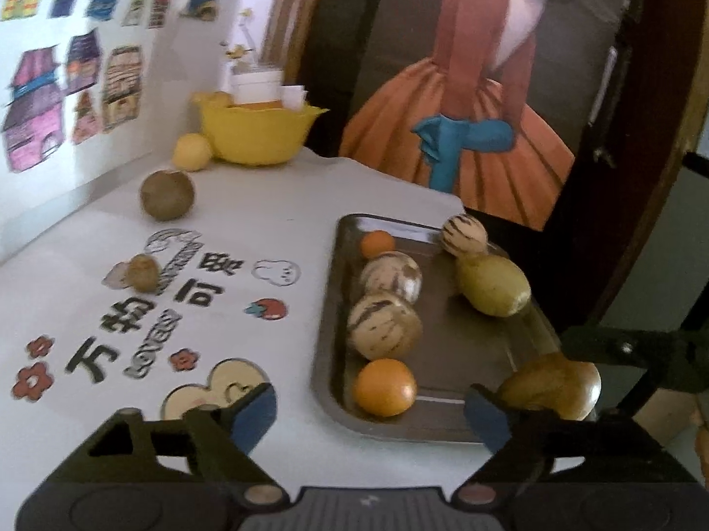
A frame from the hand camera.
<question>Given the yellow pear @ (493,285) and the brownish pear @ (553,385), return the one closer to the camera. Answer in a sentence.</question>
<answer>Looking at the yellow pear @ (493,285) and the brownish pear @ (553,385), what sits nearer the lens is the brownish pear.</answer>
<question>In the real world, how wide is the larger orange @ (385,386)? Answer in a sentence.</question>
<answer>The span of the larger orange @ (385,386) from edge to edge is 3.5 centimetres.</answer>
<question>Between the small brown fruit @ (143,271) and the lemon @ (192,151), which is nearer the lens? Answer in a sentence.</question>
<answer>Between the lemon @ (192,151) and the small brown fruit @ (143,271), the one more in the foreground is the small brown fruit.</answer>
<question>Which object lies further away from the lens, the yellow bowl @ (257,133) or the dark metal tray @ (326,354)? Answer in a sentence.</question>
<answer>Measured from the camera, the farther of the yellow bowl @ (257,133) and the dark metal tray @ (326,354) is the yellow bowl.</answer>
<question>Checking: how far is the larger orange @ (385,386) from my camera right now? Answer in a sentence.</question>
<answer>The distance between the lens and the larger orange @ (385,386) is 19.6 centimetres.</answer>
